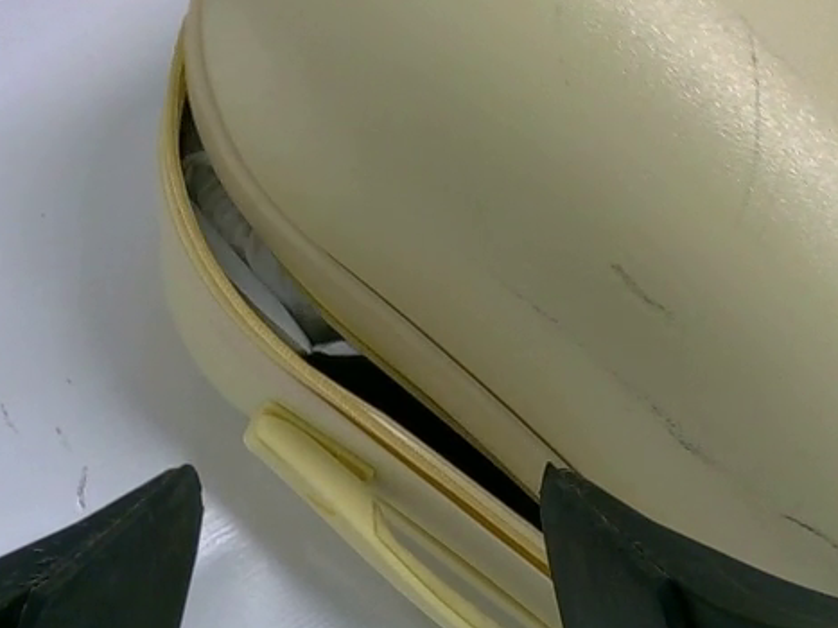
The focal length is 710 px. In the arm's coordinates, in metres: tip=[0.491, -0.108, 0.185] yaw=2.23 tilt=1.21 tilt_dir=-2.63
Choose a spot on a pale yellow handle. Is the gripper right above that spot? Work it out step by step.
Pale yellow handle: pixel (334, 479)
Spot straight below the gripper: (238, 552)
Error right in the picture: about 0.018 m
Error up in the picture: about 0.018 m
Picture right, in the arm's axes = (cos(yaw), sin(yaw)) = (cos(2.23), sin(2.23)) = (-0.612, 0.790)
Picture up, in the arm's axes = (-sin(yaw), cos(yaw)) = (-0.790, -0.612)
Move = error right * picture right + error up * picture up = 0.018 * (-0.612, 0.790) + 0.018 * (-0.790, -0.612) = (-0.025, 0.003) m
Target = tip + move = (0.491, -0.108) + (-0.025, 0.003) = (0.466, -0.105) m
Length of the move = sqrt((-0.025)^2 + 0.003^2) = 0.025 m
Lined up (within 0.02 m)? 0.025 >= 0.02, so no
